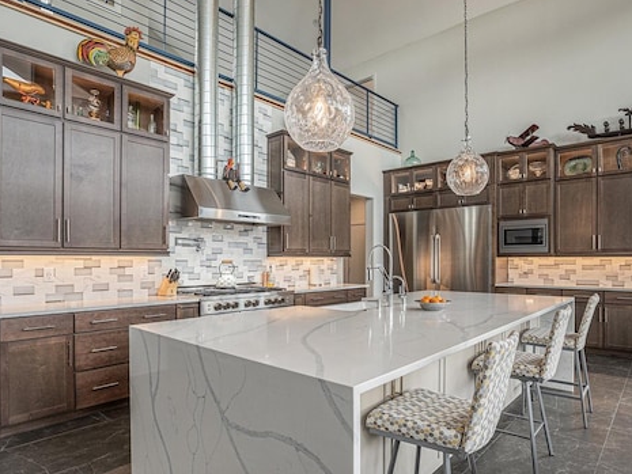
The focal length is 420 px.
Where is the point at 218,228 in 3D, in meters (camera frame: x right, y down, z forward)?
(-1.12, -0.09, 4.87)

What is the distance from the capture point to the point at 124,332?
3436 mm

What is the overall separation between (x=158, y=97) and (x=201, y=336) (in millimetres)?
2963

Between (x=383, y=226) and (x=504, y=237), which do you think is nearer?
(x=504, y=237)

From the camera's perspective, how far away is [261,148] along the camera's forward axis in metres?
5.27

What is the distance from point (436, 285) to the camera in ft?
20.5

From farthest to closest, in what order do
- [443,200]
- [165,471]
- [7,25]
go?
1. [443,200]
2. [7,25]
3. [165,471]

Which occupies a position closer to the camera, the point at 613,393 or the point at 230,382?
the point at 230,382

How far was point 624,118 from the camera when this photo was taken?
525cm

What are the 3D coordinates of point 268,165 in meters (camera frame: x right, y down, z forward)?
(-0.59, -0.90, 5.31)

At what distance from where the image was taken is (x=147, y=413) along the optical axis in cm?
206

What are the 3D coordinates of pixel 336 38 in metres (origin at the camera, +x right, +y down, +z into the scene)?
(0.37, -3.46, 7.43)

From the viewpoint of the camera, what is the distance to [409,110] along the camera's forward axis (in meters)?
7.48

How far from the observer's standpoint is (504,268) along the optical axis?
6.09m

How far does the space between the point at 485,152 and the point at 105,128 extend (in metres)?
5.13

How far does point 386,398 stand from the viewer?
1.82m

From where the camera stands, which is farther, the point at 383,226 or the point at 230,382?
the point at 383,226

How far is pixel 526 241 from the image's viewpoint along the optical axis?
5593 mm

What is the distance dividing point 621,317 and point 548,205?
5.32 feet

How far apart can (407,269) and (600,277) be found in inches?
103

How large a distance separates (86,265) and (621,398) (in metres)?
4.84

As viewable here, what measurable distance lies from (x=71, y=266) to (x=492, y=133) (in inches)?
232

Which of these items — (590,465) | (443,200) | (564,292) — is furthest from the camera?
(443,200)
